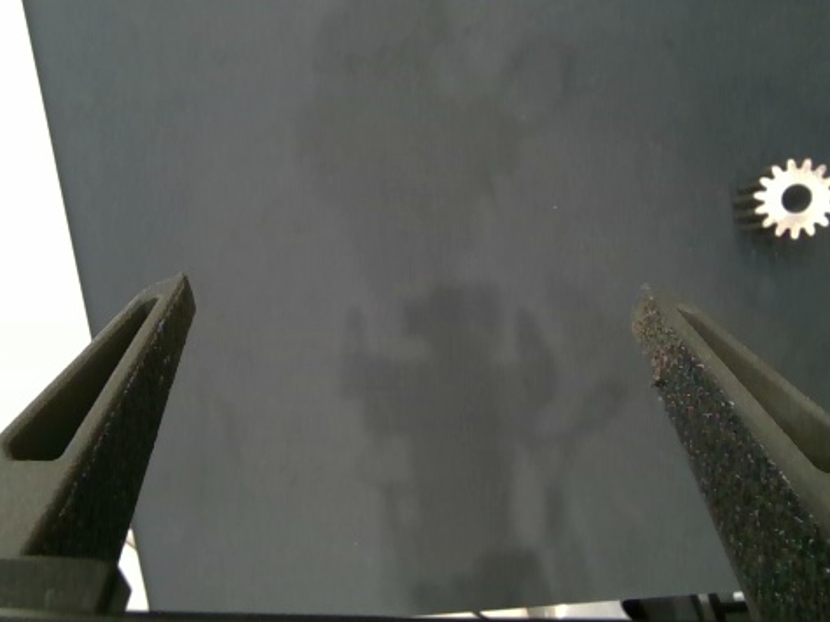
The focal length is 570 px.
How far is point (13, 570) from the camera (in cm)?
6.2
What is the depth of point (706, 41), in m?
0.324
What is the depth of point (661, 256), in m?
0.338
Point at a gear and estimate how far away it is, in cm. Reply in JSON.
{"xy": [795, 193], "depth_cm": 30.9}
